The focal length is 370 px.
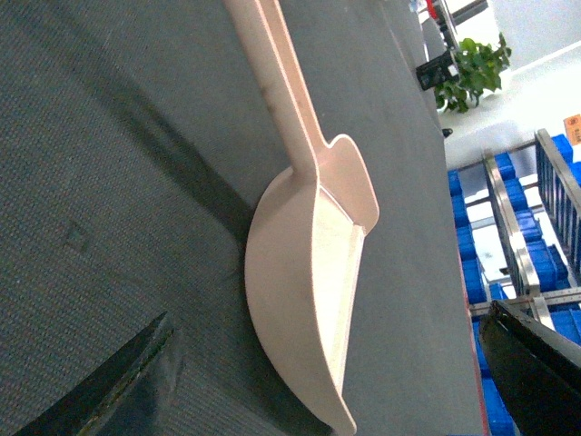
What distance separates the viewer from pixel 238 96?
303 millimetres

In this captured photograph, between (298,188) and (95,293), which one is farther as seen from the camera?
(298,188)

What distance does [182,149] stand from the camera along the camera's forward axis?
233 millimetres

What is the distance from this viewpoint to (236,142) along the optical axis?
28.4 centimetres

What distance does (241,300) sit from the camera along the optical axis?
23.9cm

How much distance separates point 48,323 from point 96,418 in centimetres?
10.3

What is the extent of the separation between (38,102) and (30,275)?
0.08m

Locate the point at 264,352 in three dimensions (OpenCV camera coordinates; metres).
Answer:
(-0.024, 0.084, 0.242)

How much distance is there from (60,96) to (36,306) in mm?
101

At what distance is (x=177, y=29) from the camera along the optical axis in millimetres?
263

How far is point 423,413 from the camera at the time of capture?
17.49 inches

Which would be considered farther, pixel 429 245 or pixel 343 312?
pixel 429 245

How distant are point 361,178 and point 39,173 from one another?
26.2 centimetres

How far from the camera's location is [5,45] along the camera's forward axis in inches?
6.37

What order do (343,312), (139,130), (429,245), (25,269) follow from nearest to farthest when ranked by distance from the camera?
(25,269) → (139,130) → (343,312) → (429,245)

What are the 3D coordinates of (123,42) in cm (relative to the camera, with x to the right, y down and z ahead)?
(-10.6, -11.1, 21.7)

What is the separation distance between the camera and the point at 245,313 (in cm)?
23.8

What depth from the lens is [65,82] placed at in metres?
0.18

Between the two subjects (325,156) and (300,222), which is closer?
(300,222)

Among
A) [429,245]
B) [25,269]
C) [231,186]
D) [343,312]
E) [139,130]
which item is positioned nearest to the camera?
[25,269]

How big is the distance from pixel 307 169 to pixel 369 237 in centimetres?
27.0

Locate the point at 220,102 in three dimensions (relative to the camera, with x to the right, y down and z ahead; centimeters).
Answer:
(-6.1, -9.6, 28.0)

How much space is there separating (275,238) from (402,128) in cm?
71.2
